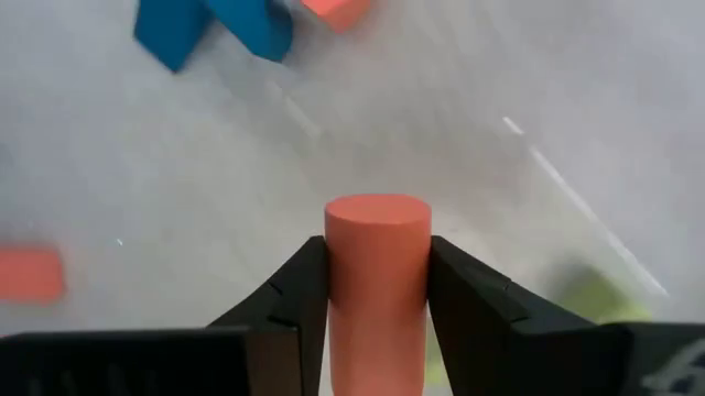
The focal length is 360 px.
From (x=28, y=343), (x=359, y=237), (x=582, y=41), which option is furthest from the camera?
(x=582, y=41)

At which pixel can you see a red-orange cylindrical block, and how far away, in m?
(378, 274), 0.091 m

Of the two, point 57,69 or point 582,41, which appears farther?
point 57,69

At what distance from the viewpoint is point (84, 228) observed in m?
0.218

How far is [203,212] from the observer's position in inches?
7.96

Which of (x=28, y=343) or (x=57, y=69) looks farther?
(x=57, y=69)

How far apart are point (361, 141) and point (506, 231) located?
0.278 ft

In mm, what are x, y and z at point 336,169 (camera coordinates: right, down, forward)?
(-7, -14, 184)

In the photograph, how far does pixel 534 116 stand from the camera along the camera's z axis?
164 millimetres

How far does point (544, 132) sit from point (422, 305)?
11.4 centimetres

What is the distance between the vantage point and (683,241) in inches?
6.56

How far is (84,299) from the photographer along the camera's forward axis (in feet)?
0.758

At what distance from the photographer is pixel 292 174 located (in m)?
0.188

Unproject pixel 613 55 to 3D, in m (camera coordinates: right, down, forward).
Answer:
(0.114, -0.061, 0.153)

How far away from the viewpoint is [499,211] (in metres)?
0.176

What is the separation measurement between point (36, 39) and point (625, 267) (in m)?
0.328

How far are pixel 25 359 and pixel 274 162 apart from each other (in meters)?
0.158

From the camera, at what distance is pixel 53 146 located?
20.8 centimetres
